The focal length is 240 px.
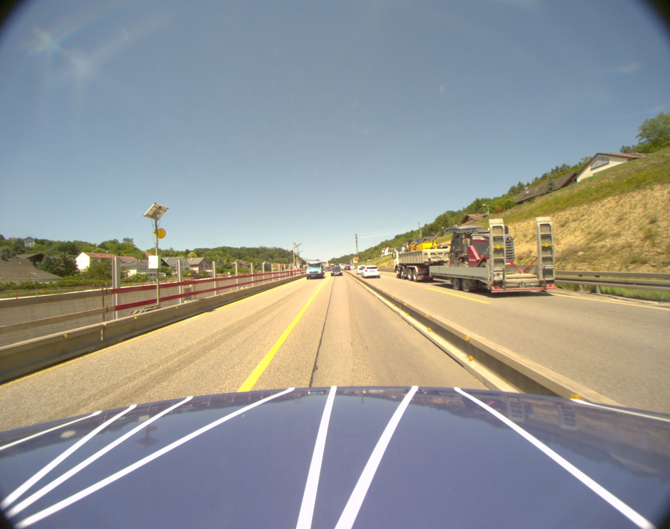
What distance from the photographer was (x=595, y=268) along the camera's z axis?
13.0m

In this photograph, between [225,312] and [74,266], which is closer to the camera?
[225,312]

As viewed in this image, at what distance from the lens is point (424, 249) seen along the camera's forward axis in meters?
17.7

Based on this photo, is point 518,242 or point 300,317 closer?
point 300,317

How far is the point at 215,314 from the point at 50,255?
88867 millimetres

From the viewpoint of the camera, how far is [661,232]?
12549mm

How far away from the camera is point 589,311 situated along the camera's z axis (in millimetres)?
7220

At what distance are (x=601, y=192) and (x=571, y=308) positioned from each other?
70.9 ft

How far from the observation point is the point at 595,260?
13862mm

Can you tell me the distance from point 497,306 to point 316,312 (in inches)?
255

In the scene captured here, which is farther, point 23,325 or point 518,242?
point 23,325

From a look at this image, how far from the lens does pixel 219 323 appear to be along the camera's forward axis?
24.8 ft

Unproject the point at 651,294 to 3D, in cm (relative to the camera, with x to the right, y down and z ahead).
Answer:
(997, 95, 759)

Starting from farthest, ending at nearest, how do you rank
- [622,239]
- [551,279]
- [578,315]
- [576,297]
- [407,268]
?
[407,268] > [622,239] > [551,279] > [576,297] > [578,315]

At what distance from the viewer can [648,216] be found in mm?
14201

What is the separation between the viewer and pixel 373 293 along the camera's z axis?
1216 centimetres

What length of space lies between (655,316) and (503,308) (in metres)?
3.27

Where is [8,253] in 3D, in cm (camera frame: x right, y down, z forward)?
(-7930, -257, 5810)

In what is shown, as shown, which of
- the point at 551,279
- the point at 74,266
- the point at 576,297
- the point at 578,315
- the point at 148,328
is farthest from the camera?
the point at 74,266

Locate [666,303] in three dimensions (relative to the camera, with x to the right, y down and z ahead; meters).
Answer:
(10.40, 1.23, 7.53)

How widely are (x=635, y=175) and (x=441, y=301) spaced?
2254cm

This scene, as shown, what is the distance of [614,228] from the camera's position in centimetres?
1527

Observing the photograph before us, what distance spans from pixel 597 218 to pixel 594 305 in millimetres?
14995
